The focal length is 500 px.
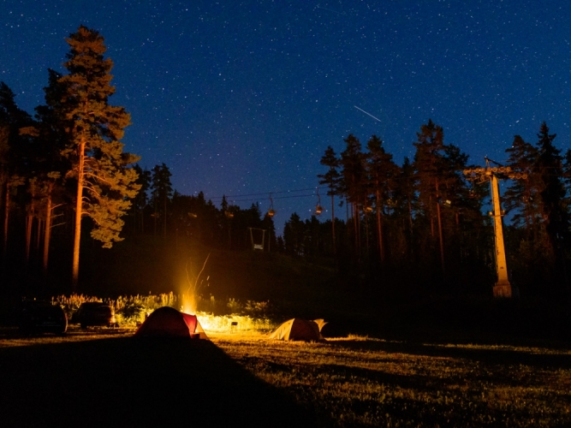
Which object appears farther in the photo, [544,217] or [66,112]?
[544,217]

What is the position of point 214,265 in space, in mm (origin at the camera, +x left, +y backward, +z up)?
(10689, -75437, -7812)

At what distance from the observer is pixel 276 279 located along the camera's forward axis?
68.0 meters

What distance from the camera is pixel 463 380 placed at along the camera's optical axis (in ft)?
35.3

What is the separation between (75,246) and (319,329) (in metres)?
18.6

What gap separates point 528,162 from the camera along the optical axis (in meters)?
52.4

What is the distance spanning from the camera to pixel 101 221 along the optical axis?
33924mm

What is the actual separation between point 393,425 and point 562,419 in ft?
8.81

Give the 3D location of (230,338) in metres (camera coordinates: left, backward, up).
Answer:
(2.43, -22.23, -5.53)

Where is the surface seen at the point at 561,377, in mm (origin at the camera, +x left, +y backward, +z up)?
(-6580, -11855, -3893)

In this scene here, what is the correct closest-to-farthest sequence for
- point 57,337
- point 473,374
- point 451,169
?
point 473,374 < point 57,337 < point 451,169

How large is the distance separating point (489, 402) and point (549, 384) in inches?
131

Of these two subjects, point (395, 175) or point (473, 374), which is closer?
point (473, 374)

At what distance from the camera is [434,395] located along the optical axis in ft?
28.7

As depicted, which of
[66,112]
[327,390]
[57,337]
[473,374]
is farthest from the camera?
[66,112]

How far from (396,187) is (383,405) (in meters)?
54.9

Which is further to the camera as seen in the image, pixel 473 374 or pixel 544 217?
pixel 544 217

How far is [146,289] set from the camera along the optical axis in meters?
53.1

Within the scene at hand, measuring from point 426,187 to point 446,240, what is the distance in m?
6.29

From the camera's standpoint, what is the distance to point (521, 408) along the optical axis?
7852 mm

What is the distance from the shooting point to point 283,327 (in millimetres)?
22252

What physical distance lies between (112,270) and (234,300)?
34.9 metres

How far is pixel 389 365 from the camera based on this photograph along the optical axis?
12.9 m
